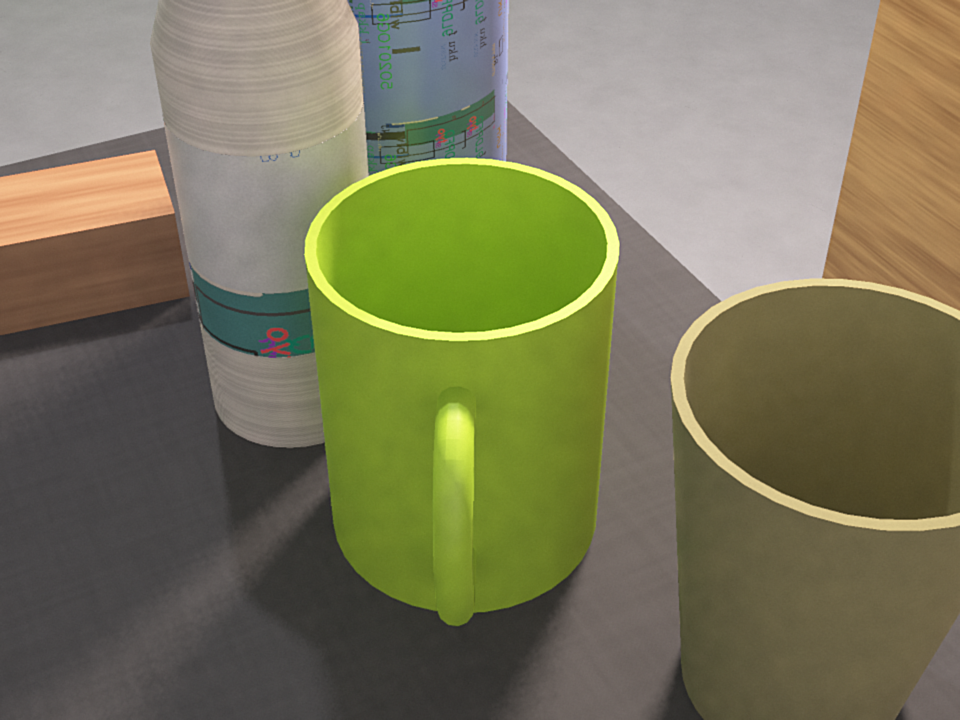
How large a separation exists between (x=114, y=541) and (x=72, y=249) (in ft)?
0.404

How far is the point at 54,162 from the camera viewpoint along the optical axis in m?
0.585

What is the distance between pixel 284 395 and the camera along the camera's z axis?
1.410 ft

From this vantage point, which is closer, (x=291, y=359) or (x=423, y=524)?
(x=423, y=524)

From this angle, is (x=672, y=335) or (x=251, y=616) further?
(x=672, y=335)

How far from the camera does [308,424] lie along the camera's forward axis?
440 millimetres

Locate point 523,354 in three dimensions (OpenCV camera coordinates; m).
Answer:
(0.011, -0.001, 0.330)

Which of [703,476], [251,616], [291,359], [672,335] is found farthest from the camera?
[672,335]

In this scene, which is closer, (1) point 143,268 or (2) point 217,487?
(2) point 217,487

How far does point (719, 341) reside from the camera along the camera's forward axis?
0.331 meters

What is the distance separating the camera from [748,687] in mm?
332

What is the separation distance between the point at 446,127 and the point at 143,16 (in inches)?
74.75

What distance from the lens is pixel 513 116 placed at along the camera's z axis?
0.616 metres

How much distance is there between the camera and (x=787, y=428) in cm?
36.0

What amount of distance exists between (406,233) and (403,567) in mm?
100

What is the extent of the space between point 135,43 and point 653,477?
73.87 inches

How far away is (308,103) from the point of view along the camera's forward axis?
0.366 metres

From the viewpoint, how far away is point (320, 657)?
379 mm

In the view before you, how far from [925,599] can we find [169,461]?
0.253 m

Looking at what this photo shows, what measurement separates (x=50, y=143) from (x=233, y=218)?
1.614 meters

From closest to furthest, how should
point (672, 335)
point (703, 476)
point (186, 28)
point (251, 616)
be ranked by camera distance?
1. point (703, 476)
2. point (186, 28)
3. point (251, 616)
4. point (672, 335)

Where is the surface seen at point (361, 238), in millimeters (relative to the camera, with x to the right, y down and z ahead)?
(-35, -36, 386)

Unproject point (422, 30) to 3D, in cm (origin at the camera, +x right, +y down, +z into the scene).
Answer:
(-1.8, -10.6, 41.9)
